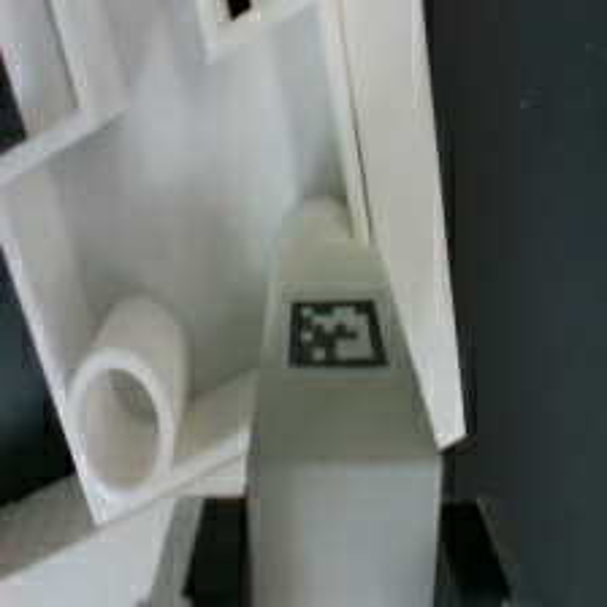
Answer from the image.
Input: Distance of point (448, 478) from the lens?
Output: Approximately 18 cm.
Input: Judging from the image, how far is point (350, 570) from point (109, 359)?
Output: Close to 10 cm.
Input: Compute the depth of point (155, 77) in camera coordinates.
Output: The depth is 14 cm.
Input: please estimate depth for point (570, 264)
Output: Maybe 16 cm.
